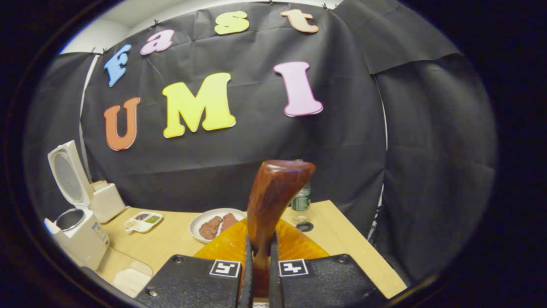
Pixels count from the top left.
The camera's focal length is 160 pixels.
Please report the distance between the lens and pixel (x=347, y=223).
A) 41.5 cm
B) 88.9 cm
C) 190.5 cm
A

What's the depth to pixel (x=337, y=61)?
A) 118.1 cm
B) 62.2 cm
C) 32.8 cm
B

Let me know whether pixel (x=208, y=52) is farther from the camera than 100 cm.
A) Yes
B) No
B

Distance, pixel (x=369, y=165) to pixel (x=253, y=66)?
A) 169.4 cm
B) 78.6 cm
B

